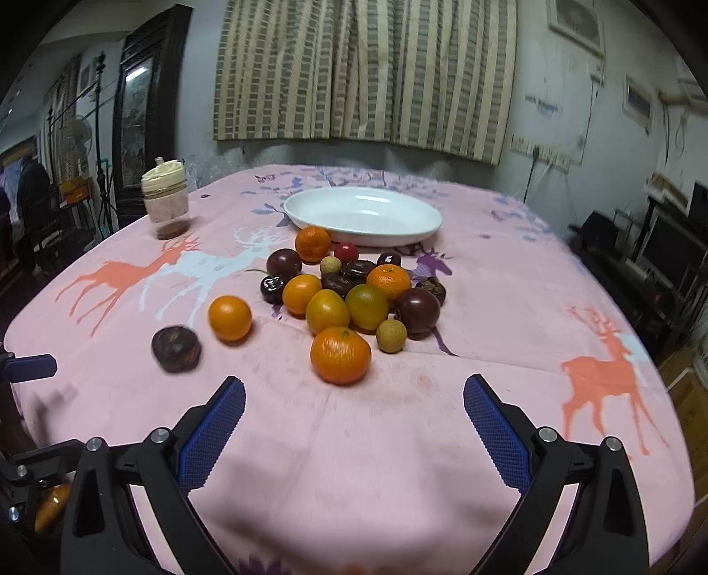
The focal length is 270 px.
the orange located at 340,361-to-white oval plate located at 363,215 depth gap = 288 mm
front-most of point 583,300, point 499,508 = Point 499,508
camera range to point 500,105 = 792 mm
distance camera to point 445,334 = 244 mm
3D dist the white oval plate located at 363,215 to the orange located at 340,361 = 348 mm
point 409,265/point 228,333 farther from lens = Point 409,265
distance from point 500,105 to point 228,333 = 1240 mm
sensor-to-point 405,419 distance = 167 mm
